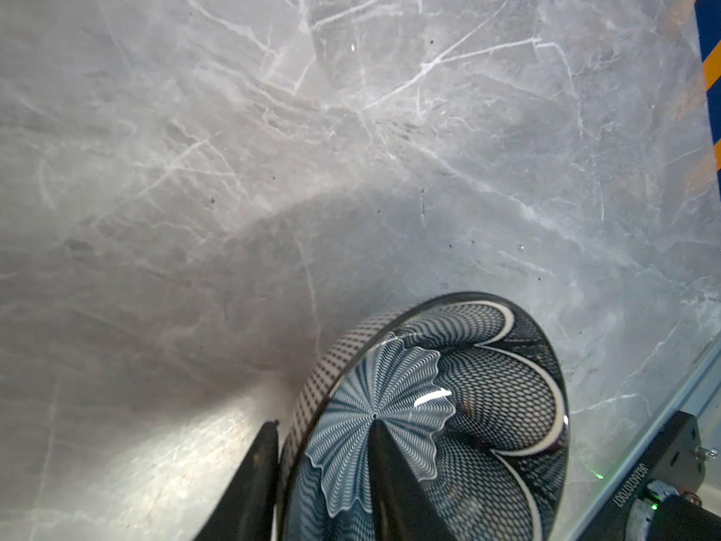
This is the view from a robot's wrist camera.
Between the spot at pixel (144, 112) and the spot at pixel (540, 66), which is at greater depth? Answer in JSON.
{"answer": "spot at pixel (540, 66)"}
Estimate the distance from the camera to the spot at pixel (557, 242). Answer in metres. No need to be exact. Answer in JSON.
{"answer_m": 0.22}
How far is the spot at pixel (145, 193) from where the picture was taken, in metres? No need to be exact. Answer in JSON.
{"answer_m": 0.10}
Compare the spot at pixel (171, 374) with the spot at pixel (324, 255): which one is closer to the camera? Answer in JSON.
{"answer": "spot at pixel (171, 374)"}
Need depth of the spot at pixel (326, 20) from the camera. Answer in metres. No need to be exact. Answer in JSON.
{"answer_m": 0.13}
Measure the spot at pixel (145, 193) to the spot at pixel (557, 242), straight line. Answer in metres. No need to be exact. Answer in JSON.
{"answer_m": 0.24}
